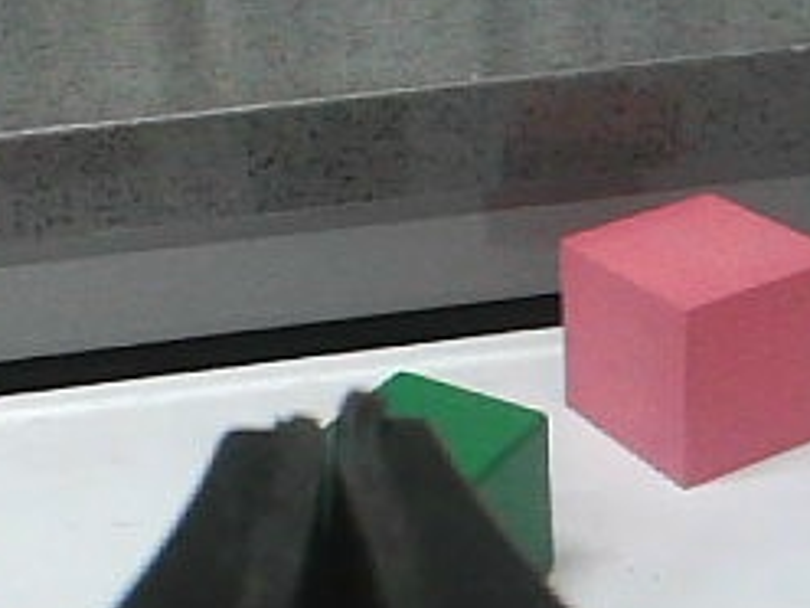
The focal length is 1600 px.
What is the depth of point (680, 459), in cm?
47.0
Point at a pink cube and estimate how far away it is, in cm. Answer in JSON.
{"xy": [700, 302], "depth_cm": 45.4}
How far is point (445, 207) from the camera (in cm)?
55.3
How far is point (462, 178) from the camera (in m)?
0.54
